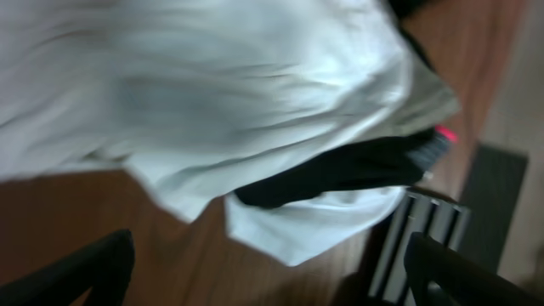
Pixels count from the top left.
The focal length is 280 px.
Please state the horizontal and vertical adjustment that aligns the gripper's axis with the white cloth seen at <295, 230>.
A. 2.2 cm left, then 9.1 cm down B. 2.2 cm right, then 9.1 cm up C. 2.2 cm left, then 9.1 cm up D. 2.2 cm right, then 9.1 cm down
D. 2.2 cm right, then 9.1 cm down

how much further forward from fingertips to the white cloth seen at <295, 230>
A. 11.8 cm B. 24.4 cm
A. 11.8 cm

